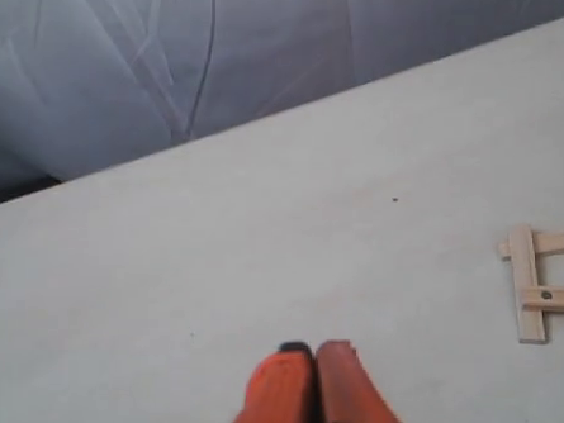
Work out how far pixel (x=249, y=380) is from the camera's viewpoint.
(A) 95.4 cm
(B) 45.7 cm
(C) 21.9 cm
B
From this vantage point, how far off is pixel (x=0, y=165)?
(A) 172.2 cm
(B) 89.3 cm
B
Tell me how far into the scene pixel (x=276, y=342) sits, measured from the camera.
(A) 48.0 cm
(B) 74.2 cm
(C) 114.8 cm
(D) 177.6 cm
A
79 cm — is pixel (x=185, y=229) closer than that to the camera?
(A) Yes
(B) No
A
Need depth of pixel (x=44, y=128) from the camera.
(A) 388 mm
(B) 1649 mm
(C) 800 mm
C
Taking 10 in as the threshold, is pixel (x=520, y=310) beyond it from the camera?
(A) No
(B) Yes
B
